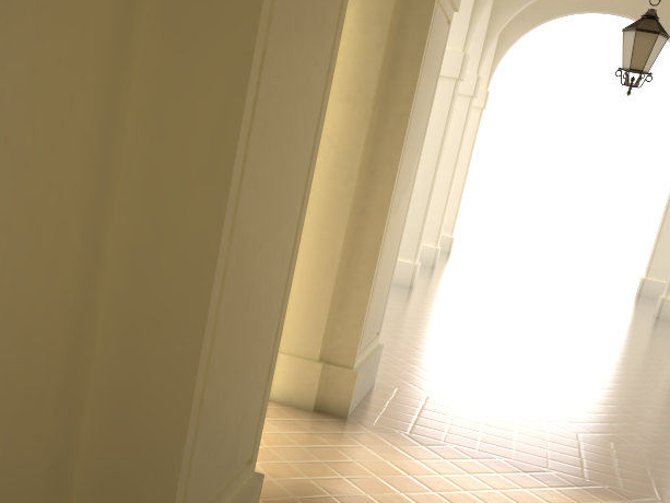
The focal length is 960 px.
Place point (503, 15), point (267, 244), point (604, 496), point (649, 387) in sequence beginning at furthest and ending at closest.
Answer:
1. point (503, 15)
2. point (649, 387)
3. point (604, 496)
4. point (267, 244)

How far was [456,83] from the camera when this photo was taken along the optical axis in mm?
16910

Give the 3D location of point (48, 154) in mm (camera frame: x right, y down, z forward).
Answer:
(-945, -318, 3183)

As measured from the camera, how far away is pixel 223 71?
12.0ft

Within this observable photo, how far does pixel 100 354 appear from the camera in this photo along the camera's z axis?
386 centimetres

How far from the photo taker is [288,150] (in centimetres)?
443

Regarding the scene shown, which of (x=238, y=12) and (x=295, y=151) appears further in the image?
(x=295, y=151)

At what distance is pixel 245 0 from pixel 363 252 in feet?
15.4

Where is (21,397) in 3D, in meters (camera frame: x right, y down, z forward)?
(-1.11, 0.51, 3.30)

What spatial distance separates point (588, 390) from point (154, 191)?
28.9 feet

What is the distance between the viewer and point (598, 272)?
28.0 meters

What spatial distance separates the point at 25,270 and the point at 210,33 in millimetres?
1142

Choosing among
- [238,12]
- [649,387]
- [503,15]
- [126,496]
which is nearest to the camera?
[238,12]

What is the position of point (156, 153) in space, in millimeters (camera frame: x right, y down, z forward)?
(-687, -373, 3745)

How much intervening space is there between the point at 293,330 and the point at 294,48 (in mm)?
4361

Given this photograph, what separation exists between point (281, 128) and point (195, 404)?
4.11 ft

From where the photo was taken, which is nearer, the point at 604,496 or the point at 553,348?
the point at 604,496

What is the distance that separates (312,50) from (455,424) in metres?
5.11

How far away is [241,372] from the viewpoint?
4.46 meters

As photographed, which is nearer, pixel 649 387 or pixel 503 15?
pixel 649 387

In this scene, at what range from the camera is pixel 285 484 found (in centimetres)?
635

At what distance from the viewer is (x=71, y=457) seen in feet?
12.6

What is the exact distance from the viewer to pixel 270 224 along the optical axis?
4.41 metres
